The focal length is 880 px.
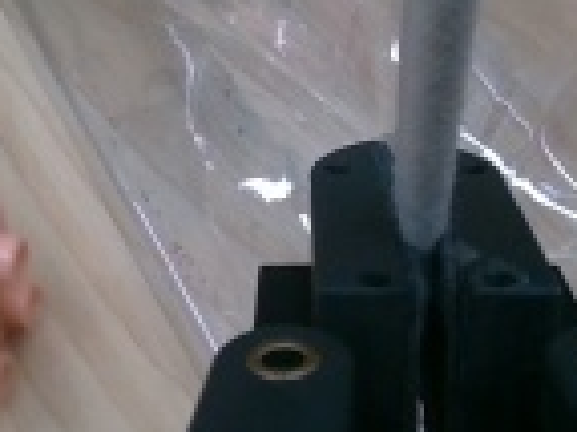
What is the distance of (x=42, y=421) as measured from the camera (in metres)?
0.171

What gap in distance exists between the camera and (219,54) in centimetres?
22.5

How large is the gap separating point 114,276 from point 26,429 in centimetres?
3.6

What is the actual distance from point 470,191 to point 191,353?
0.102 metres

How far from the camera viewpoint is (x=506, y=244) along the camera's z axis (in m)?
0.082

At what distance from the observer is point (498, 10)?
0.243 m

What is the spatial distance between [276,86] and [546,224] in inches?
2.91

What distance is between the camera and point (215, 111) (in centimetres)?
21.5

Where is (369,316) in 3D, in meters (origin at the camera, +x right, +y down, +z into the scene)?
(0.007, 0.009, 0.078)

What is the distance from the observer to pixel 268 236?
197 mm

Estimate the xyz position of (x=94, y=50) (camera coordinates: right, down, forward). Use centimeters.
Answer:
(-4.9, -4.2, 22.3)

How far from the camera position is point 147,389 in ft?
0.579

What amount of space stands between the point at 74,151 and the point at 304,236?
0.187 ft

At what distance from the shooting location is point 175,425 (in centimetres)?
17.3

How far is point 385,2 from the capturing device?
0.241 meters

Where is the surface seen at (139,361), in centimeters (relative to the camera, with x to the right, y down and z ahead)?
(-3.0, 2.9, 17.9)

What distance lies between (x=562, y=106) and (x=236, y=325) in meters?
0.105
